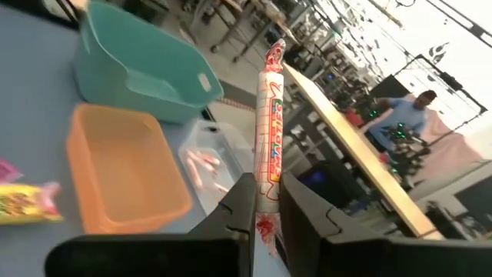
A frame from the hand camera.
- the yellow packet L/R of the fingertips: left
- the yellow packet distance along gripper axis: 122 millimeters
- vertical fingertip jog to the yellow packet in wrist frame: 102 millimeters down
